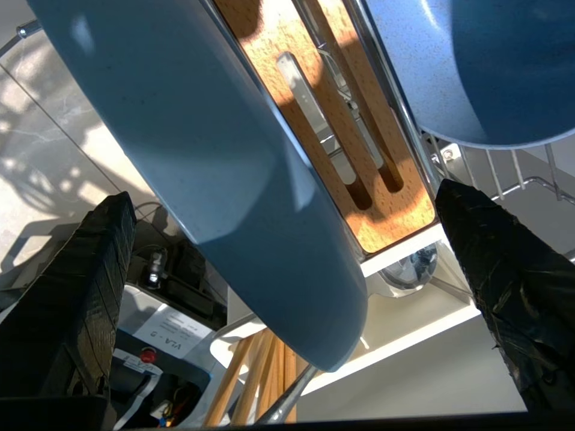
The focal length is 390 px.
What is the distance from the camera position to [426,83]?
165 mm

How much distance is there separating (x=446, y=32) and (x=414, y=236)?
0.086 meters

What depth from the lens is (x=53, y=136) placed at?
719 millimetres

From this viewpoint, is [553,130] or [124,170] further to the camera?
[124,170]

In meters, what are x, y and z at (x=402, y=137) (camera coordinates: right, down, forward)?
(0.047, -0.032, 0.165)

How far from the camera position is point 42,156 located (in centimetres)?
73.6

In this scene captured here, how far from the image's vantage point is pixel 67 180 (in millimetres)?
770

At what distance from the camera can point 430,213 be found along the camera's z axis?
182 millimetres

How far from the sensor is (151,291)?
63.0cm

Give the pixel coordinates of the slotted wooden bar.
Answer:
(337,137)

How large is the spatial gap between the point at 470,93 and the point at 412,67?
0.082 ft

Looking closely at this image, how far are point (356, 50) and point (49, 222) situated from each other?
2.845 ft

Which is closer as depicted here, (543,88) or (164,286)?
(543,88)

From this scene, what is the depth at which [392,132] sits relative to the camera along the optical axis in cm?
16.3

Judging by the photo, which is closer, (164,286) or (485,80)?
(485,80)

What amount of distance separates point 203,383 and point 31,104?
61.3 cm

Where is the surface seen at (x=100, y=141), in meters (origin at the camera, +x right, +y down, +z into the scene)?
(-0.366, -0.144, 0.739)

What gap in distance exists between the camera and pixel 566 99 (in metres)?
0.132
